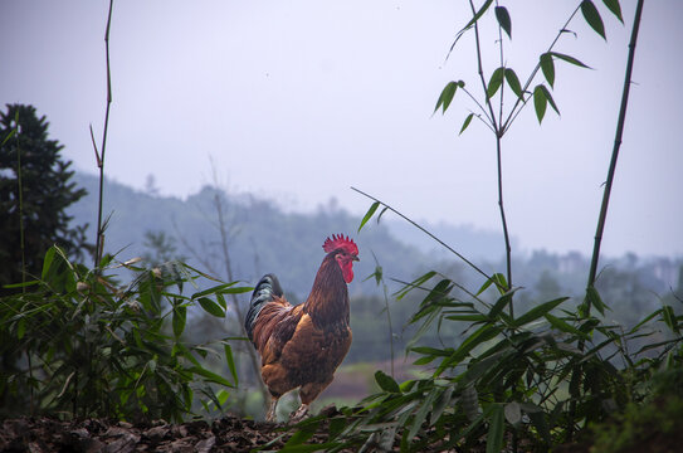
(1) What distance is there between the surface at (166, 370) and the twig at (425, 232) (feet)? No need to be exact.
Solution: The direct distance between the surface at (166, 370) and the twig at (425, 232) works out to 3 feet.
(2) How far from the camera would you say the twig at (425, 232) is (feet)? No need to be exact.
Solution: Measured from the camera, the twig at (425, 232) is 7 feet away.
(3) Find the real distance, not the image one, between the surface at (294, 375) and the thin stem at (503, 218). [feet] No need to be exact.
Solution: As the crow flies, the surface at (294, 375) to the thin stem at (503, 218) is 4 feet.
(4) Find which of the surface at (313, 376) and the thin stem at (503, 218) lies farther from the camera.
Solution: Comparing the surface at (313, 376) with the thin stem at (503, 218), the object at greater depth is the surface at (313, 376).
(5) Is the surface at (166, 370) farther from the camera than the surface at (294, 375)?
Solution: nope
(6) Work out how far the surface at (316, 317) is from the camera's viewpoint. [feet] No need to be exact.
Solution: The scene depth at the surface at (316, 317) is 10 feet.
